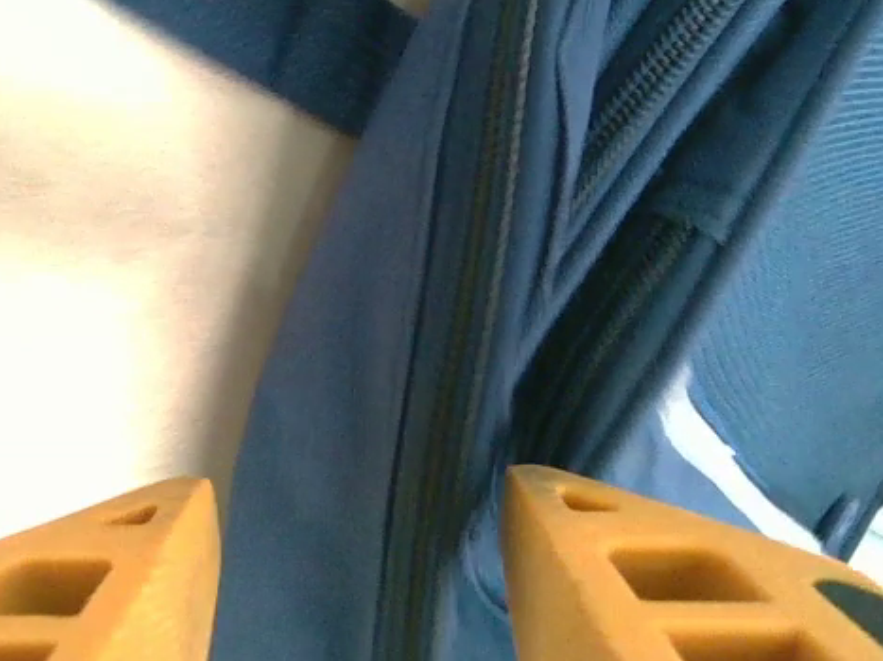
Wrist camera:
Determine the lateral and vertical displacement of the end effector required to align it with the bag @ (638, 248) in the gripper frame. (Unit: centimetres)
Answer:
4.2 cm right, 2.2 cm up.
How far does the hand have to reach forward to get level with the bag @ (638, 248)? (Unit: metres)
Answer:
0.029 m.
